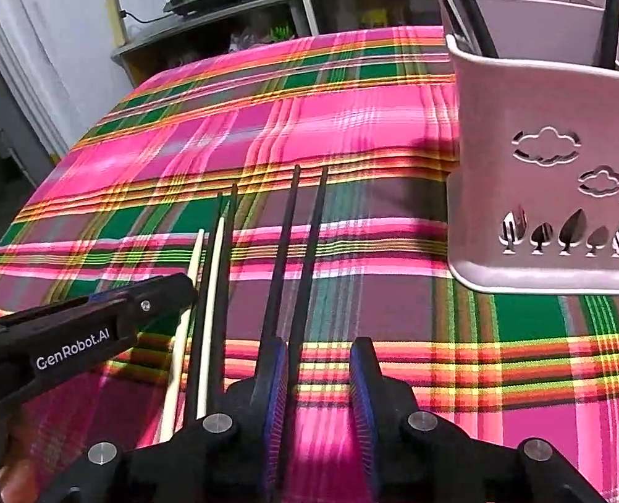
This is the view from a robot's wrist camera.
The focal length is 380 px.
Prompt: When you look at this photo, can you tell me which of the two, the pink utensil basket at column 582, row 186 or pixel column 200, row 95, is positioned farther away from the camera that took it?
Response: pixel column 200, row 95

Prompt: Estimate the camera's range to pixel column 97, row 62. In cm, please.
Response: 110.6 centimeters

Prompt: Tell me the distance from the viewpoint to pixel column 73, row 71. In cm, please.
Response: 102.1 centimeters

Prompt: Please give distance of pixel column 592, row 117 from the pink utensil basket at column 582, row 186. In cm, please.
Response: 3.1 centimeters

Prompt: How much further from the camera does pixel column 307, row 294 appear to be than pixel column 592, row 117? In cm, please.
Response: 9.8 centimeters

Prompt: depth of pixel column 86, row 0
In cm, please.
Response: 96.1 centimeters

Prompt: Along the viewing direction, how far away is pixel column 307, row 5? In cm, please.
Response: 101.2 centimeters

